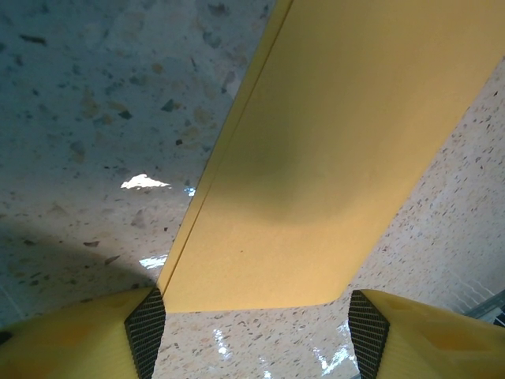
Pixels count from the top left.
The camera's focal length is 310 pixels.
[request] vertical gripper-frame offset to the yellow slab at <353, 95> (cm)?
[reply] up 5.7
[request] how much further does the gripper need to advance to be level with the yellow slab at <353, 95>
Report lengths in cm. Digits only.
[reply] 2.3
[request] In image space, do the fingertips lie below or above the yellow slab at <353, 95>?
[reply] below
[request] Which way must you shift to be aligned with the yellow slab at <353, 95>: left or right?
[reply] right
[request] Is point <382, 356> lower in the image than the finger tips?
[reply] yes
